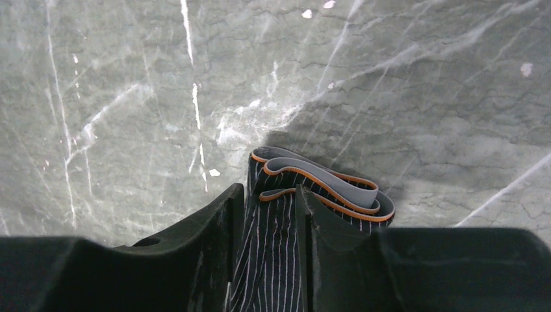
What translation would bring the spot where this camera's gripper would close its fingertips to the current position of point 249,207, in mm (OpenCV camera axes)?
(-13, 13, 22)

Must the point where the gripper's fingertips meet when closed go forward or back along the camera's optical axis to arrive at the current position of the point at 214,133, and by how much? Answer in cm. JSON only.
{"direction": "forward", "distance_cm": 3.7}

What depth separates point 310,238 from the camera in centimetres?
8.7

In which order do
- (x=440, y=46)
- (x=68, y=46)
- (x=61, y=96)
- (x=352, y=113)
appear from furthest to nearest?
(x=61, y=96), (x=68, y=46), (x=352, y=113), (x=440, y=46)

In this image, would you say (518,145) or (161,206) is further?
(161,206)

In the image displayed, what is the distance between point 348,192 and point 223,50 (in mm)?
105

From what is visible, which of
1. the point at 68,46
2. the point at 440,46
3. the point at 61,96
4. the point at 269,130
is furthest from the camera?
the point at 61,96

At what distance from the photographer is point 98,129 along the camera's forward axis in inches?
8.98

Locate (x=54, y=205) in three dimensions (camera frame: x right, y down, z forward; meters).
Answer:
(-0.263, 0.059, 0.324)

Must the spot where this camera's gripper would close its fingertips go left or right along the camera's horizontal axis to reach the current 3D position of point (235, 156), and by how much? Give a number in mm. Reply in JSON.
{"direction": "left", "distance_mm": 24}

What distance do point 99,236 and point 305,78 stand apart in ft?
1.017

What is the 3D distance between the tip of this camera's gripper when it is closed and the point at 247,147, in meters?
0.042

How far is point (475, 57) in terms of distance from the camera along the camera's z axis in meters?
0.116

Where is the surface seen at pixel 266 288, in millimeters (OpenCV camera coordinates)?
(-9, 88, 184)

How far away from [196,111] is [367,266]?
161mm

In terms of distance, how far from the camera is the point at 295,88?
0.151 m

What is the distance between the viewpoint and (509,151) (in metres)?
0.127

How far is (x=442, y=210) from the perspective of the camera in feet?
0.501

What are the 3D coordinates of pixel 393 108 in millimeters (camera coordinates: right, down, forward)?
(55, -22, 137)

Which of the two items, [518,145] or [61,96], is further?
[61,96]

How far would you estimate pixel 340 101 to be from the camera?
145 mm

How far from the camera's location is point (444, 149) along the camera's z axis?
0.138m

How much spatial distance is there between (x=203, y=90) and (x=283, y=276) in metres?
0.128

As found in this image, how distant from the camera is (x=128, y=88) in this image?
0.195m

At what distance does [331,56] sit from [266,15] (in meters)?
0.038

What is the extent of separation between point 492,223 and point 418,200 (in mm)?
38
